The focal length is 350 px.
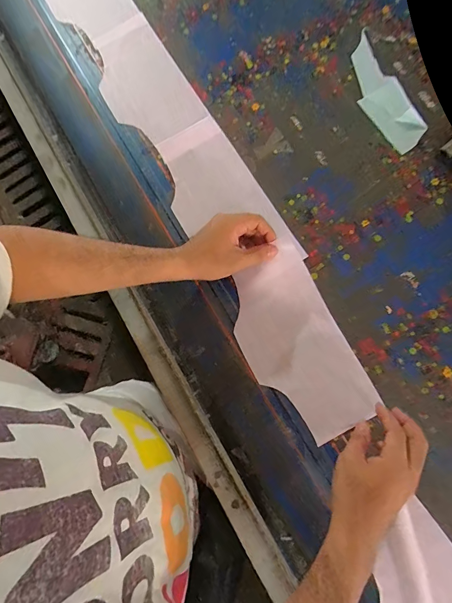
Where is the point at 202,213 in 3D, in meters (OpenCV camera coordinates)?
(-0.036, -0.134, 0.542)

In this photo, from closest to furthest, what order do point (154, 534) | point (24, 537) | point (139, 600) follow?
point (24, 537) → point (139, 600) → point (154, 534)

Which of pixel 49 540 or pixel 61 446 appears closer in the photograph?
pixel 49 540

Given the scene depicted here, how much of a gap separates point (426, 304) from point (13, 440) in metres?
0.521

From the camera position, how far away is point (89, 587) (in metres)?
0.240

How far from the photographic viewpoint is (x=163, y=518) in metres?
0.360

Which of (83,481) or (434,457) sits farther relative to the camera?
(434,457)

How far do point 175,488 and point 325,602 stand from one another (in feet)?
0.606

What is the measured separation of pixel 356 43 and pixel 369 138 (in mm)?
191

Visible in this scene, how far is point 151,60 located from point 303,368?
57.4 cm

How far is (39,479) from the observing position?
0.757ft

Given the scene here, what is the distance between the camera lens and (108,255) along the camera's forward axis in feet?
1.379

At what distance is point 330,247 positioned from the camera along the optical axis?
1.765 ft

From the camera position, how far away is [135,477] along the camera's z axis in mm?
346

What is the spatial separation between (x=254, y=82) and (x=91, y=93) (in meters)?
0.285

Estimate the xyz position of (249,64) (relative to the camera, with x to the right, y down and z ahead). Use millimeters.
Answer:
(41, -411, 614)

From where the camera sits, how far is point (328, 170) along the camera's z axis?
56.5 cm

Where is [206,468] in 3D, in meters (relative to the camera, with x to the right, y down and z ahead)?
(-0.027, 0.229, 0.487)

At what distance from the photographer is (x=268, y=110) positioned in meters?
0.593

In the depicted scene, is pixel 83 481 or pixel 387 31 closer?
pixel 83 481

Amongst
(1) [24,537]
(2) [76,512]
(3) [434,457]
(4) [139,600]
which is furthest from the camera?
(3) [434,457]

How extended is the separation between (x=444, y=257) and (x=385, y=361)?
0.602ft

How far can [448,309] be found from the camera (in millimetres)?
512
